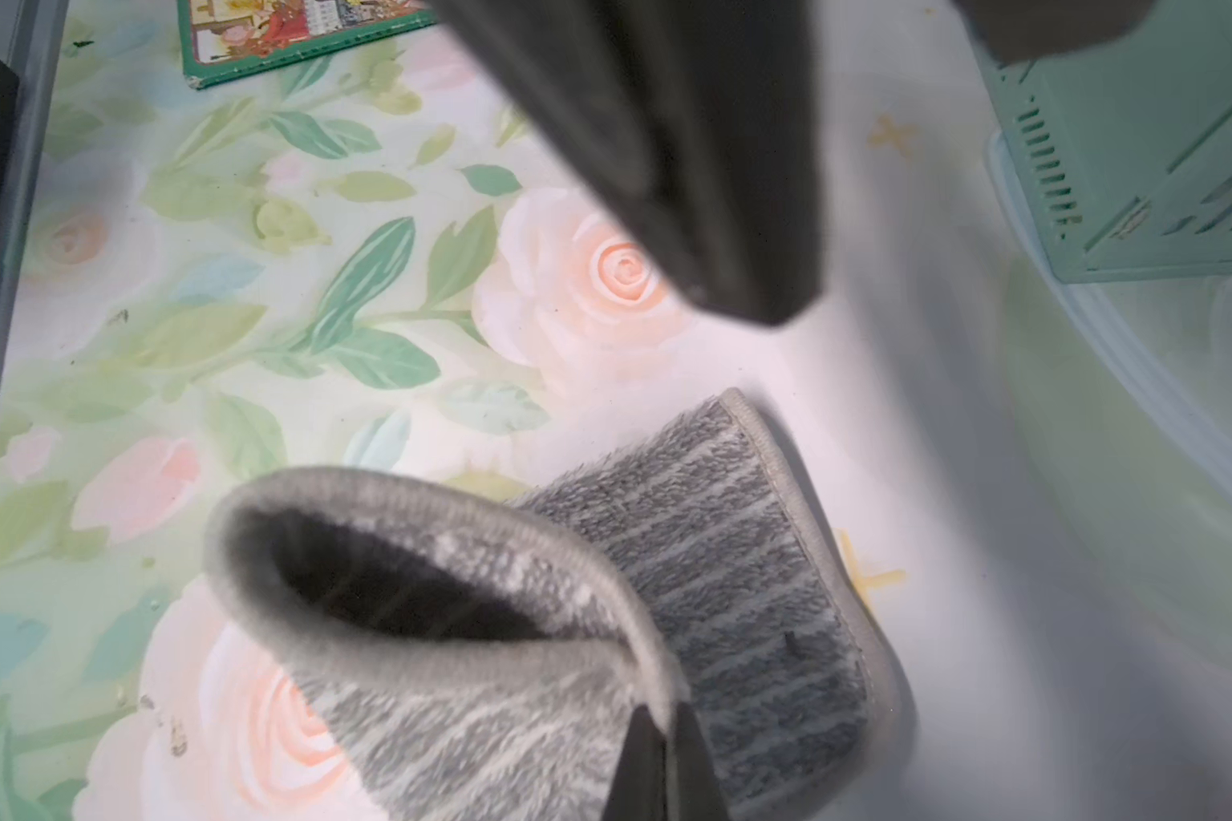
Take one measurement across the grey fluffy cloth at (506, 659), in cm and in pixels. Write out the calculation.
True size ≈ 16.9 cm
Edges: (306, 695), (855, 598)
Size in pixels = √((855 - 306)² + (695 - 598)²) = 558 px
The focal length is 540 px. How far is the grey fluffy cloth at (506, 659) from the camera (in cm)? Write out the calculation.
Distance from the camera = focal length × true size / size in pixels = 540 × 16.9 / 558 = 16.4 cm
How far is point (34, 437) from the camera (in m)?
0.200
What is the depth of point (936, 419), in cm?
19.3
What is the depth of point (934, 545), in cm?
17.8
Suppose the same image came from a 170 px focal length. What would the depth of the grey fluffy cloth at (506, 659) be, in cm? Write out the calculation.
Distance from the camera = focal length × true size / size in pixels = 170 × 16.9 / 558 = 5.1 cm
